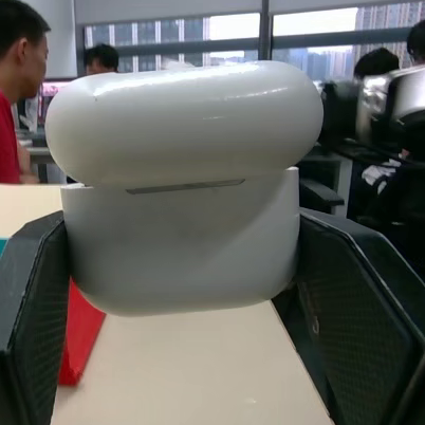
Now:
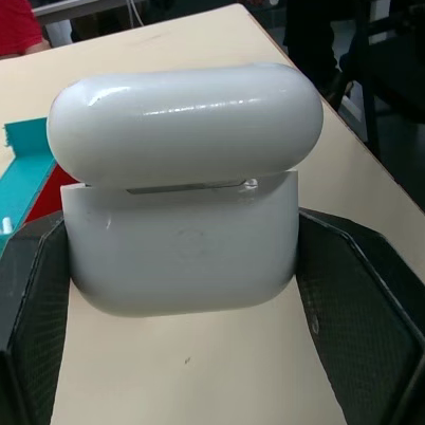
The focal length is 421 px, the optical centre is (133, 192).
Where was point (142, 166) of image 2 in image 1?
moved
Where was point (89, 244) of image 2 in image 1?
moved
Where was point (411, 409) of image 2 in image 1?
on the gripper
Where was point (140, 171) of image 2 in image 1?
moved
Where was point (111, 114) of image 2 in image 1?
moved
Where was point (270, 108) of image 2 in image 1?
moved
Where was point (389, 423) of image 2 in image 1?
on the gripper
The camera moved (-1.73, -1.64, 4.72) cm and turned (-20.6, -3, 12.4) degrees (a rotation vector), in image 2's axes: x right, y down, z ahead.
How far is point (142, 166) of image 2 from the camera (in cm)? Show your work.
Match in image 1: it moved, so can't triangulate
Depth ≈ 7.7 cm
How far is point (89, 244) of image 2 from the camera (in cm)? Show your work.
Match in image 1: it moved, so can't triangulate
Depth ≈ 8.8 cm
